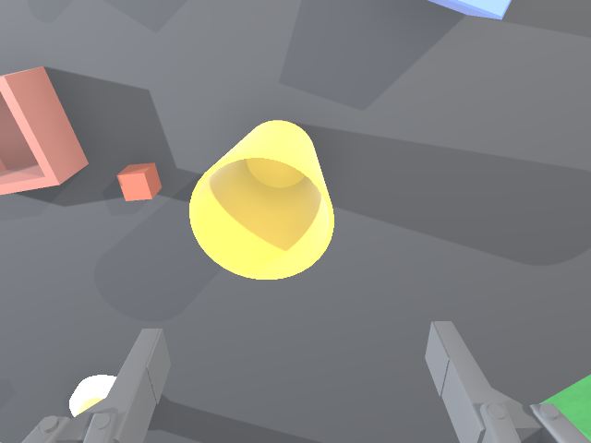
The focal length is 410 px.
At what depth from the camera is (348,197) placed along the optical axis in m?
0.351

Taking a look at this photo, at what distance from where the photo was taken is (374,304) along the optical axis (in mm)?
406

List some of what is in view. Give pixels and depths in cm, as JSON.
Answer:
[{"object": "cup", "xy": [264, 205], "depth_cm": 32.2}, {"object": "cube", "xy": [139, 182], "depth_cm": 33.0}]

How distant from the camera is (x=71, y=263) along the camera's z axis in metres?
0.404

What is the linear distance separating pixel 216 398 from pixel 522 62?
1.517 feet

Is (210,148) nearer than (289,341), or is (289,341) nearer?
(210,148)

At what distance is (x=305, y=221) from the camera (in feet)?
0.950

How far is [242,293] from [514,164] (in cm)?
27.1

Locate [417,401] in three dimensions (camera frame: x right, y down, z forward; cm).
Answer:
(14.2, 20.9, 47.3)

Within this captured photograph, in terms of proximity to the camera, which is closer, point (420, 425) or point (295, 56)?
point (295, 56)

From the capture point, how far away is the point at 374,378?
0.459m

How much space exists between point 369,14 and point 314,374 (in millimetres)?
365

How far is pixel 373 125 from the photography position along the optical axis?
319 mm

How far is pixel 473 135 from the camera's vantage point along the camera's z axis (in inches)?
12.54

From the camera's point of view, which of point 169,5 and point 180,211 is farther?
point 180,211

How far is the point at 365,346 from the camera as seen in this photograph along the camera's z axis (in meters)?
0.435

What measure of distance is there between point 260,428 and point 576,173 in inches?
17.58

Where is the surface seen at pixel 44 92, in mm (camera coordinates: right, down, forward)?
(-191, -98, 309)
